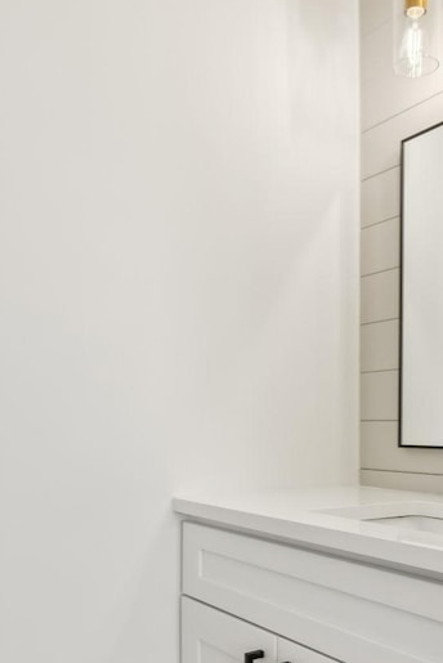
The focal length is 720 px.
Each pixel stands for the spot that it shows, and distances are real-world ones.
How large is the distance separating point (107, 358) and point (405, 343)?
2.26ft

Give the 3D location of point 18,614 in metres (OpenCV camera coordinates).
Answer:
(-0.37, 0.52, 1.29)

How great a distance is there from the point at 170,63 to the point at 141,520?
94 cm

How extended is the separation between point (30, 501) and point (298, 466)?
64 centimetres

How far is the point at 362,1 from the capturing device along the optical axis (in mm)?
1927

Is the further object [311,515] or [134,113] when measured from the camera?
[134,113]

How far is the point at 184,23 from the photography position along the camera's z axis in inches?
64.1

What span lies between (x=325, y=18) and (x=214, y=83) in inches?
16.2

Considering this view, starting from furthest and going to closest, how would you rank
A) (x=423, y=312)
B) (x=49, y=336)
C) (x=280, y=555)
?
1. (x=423, y=312)
2. (x=49, y=336)
3. (x=280, y=555)

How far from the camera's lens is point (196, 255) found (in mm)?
1581

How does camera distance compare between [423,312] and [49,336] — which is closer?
[49,336]

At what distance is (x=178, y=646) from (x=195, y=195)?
0.95m

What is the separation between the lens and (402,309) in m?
1.69

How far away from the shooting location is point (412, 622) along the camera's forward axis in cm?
87

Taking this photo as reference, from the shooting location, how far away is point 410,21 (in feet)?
5.24

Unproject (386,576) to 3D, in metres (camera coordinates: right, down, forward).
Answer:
(0.22, 0.32, 0.91)

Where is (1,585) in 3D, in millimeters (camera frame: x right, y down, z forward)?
(-395, 457, 1281)

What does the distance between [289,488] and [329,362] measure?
0.33 metres

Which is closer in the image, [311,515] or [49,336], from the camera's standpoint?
[311,515]

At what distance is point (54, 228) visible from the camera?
4.65 feet

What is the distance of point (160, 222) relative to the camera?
5.05ft

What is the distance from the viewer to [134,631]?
1399 mm

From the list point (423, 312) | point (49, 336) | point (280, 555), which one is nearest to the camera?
point (280, 555)
